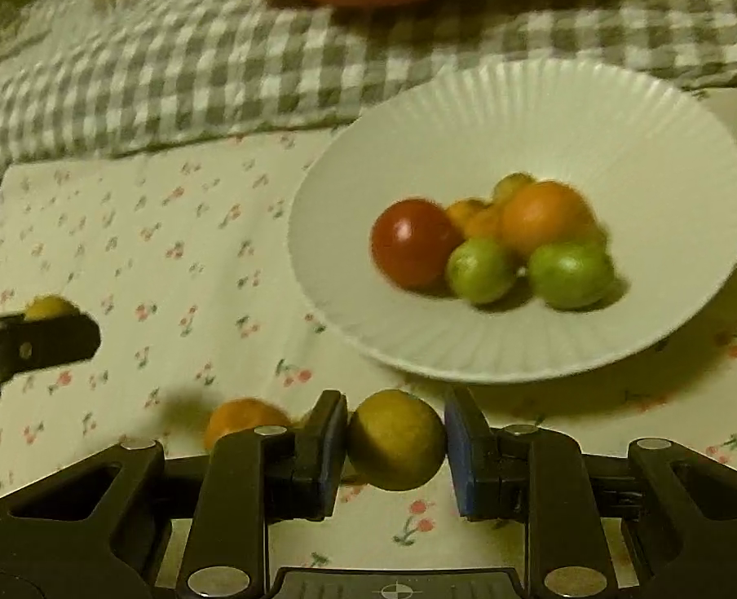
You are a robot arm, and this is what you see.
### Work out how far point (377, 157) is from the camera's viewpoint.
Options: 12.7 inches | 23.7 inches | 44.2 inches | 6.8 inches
12.7 inches

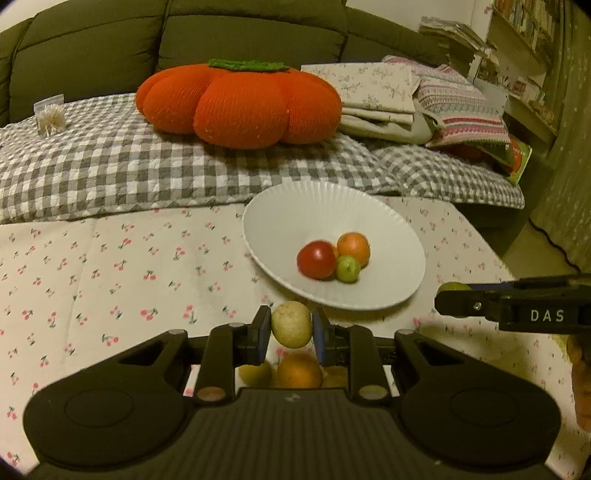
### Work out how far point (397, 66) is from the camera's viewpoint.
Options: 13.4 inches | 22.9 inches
22.9 inches

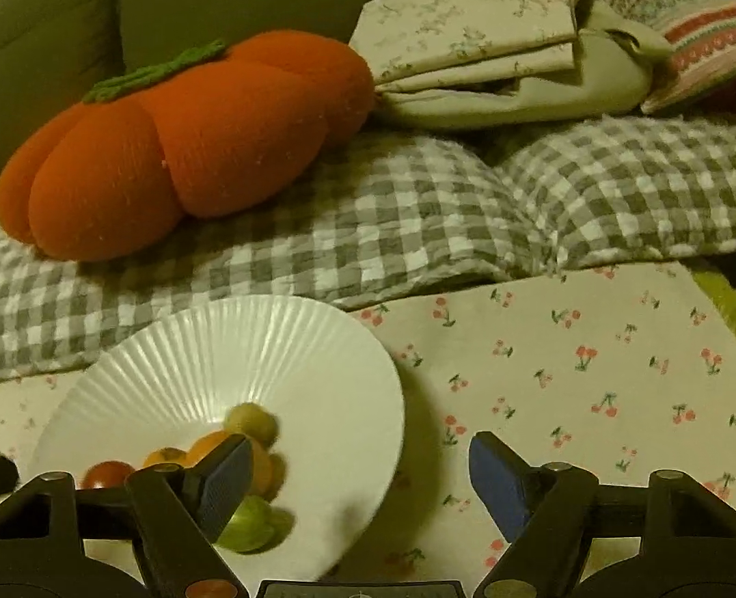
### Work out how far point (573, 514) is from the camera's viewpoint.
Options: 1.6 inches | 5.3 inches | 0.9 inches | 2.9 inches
2.9 inches

